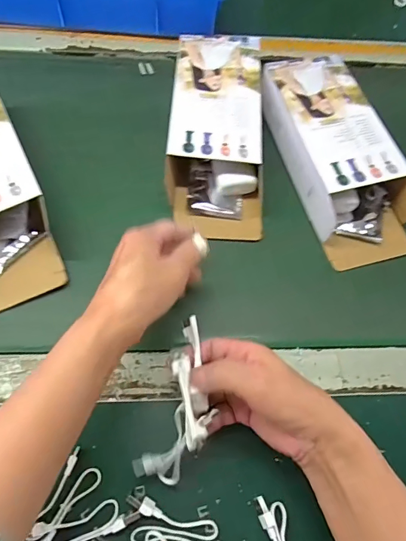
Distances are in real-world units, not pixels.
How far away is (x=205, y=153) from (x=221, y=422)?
0.859ft

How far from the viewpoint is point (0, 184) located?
38.3 centimetres

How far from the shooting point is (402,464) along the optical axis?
0.35m

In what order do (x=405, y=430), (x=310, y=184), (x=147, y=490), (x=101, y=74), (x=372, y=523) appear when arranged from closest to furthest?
(x=372, y=523) < (x=147, y=490) < (x=405, y=430) < (x=310, y=184) < (x=101, y=74)

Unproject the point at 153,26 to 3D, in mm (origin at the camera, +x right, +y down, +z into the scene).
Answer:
(-65, -316, 531)

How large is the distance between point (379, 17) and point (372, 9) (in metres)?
0.02

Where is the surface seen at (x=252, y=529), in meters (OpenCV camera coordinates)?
(0.039, 0.202, 0.320)

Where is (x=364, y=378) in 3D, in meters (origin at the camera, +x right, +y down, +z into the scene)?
(0.151, 0.101, 0.382)

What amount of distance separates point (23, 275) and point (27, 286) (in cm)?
1.3

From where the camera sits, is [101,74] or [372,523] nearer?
[372,523]

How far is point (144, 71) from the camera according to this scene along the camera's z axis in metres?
0.54

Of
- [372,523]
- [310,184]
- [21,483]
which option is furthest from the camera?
[310,184]

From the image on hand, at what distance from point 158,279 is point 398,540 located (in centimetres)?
23.3

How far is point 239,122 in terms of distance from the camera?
443mm

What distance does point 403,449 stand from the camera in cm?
35.6

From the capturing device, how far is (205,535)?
313mm

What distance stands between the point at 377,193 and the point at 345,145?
0.07m

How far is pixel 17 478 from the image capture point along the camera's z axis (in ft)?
0.74

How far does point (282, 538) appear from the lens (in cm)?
31.0

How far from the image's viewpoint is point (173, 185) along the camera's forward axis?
17.52 inches

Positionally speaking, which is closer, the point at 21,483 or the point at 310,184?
the point at 21,483

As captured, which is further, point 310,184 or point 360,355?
point 310,184
